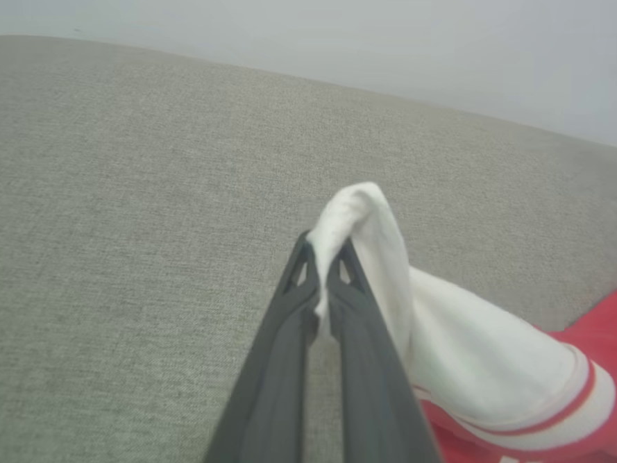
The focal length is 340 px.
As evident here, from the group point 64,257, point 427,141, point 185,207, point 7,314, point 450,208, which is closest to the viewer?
point 7,314

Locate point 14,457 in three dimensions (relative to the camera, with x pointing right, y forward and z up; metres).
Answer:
(-0.112, 0.137, -0.086)

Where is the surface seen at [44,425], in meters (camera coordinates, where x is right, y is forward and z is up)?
(-0.105, 0.144, -0.077)

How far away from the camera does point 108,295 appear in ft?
0.595

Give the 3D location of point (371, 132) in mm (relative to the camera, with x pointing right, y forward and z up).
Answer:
(61, 326, 97)

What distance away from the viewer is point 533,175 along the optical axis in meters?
0.321

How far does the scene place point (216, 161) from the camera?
25.9 centimetres

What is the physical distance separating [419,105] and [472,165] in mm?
129

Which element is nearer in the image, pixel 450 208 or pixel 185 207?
pixel 185 207

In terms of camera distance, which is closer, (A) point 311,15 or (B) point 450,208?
(B) point 450,208

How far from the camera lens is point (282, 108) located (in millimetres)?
334

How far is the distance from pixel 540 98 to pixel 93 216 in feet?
2.307

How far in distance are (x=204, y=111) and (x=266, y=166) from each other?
92mm

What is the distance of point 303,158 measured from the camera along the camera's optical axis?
27.8 centimetres

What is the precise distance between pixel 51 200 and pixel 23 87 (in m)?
0.157

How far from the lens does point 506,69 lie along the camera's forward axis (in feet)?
1.781

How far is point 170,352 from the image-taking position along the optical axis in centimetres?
16.7

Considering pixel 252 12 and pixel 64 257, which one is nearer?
pixel 64 257

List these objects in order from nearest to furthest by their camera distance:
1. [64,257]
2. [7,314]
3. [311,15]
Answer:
[7,314]
[64,257]
[311,15]

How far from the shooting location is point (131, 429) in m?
0.148

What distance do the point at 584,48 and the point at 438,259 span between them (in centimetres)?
57.2

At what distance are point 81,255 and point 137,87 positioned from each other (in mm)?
195

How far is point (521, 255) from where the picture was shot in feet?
0.794
